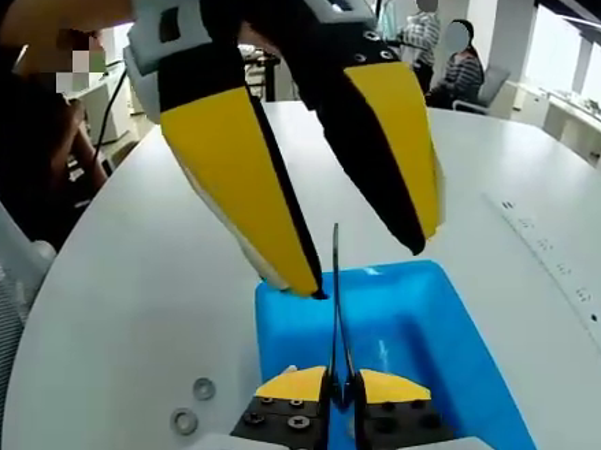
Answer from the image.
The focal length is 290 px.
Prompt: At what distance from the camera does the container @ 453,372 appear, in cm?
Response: 14.4 cm

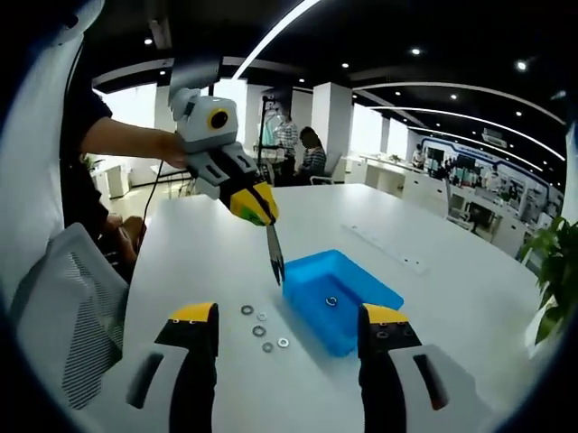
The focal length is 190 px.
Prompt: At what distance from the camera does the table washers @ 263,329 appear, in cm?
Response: 23.0 cm

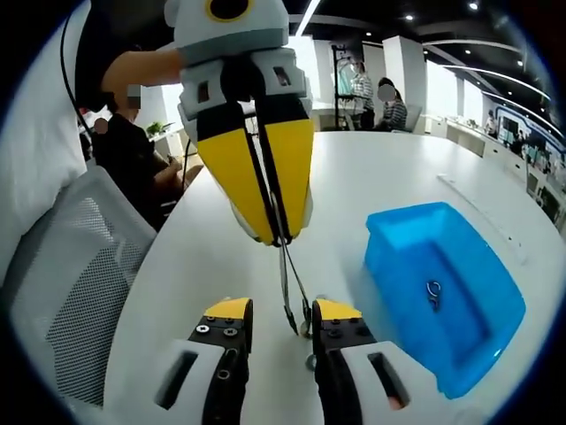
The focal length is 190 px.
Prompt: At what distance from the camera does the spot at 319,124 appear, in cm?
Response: 263.4 cm

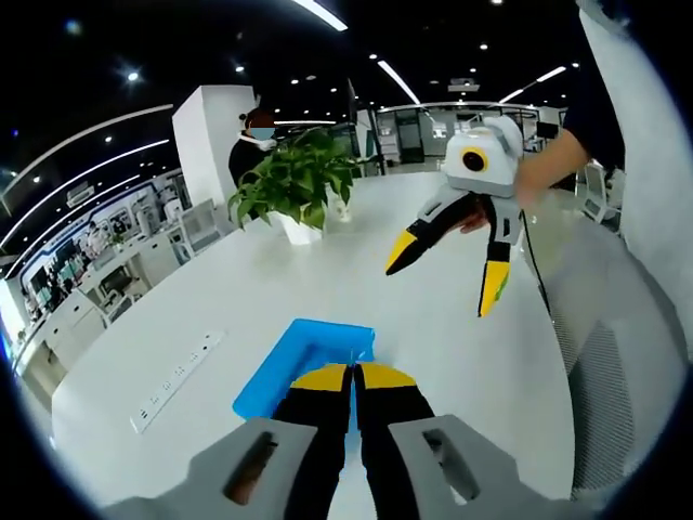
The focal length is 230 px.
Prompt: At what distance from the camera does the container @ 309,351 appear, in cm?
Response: 31.7 cm

